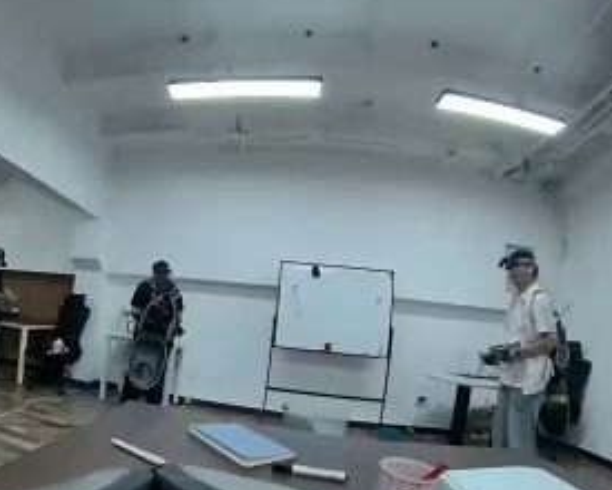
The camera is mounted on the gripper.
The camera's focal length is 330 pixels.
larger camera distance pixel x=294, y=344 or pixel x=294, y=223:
Pixel x=294, y=223
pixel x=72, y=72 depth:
2.6 m
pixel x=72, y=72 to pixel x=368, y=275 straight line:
3.6 m
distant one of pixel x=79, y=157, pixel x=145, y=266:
Pixel x=145, y=266
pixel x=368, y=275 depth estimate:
3.7 m
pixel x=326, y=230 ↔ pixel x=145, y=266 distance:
2.1 m
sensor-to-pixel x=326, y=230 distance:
3.9 m
